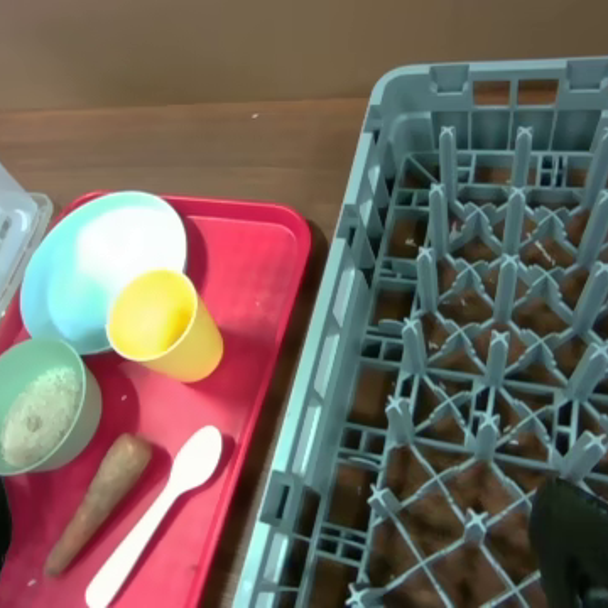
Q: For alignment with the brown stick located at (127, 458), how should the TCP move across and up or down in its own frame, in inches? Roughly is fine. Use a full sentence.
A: It's 4 in to the left and 8 in down in the gripper's frame.
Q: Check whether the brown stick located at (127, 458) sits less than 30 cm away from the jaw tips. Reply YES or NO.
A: NO.
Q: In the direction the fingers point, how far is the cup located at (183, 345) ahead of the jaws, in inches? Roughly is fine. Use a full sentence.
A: Measured along the approach axis, the fingertips are short of the cup located at (183, 345) by 11 in.
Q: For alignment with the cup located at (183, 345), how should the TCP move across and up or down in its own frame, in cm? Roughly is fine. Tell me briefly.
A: It's 7 cm to the left and 12 cm down.
